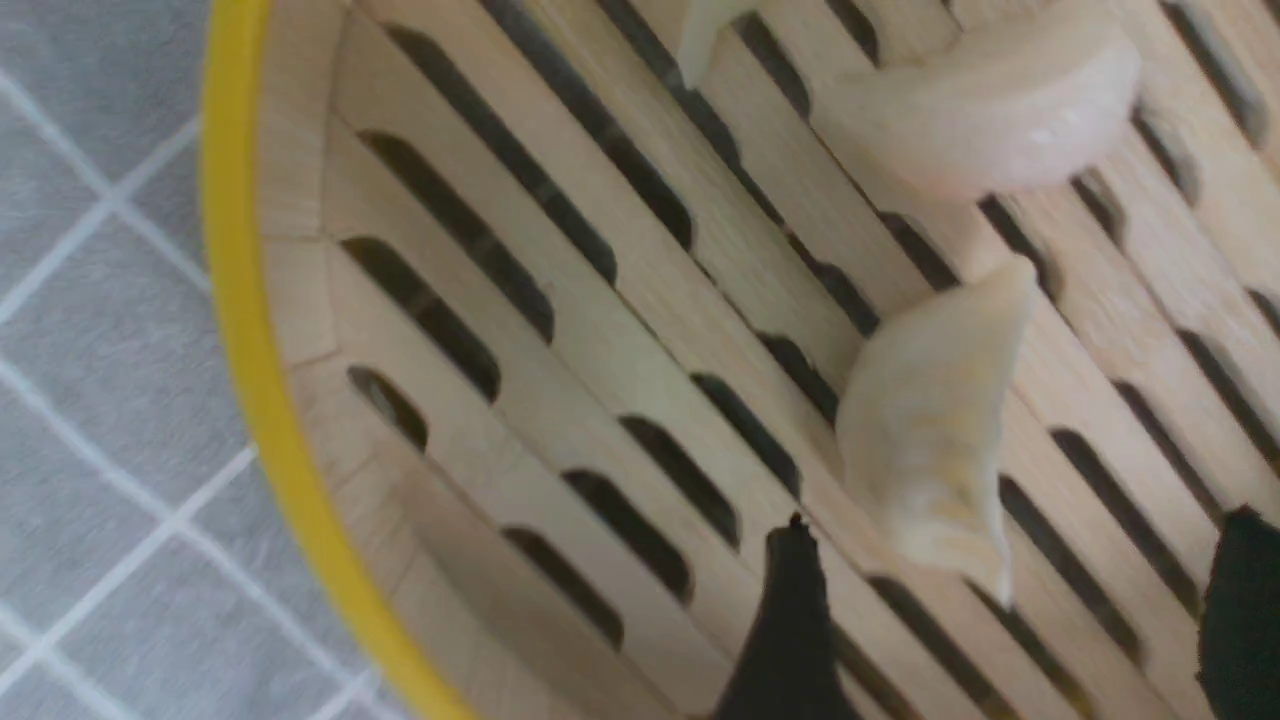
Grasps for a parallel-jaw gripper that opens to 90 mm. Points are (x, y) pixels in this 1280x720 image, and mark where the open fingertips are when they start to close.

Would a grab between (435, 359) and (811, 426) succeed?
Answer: No

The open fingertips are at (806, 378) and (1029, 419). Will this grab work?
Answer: Yes

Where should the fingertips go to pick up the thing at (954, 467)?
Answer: [[730, 404], [1099, 437]]

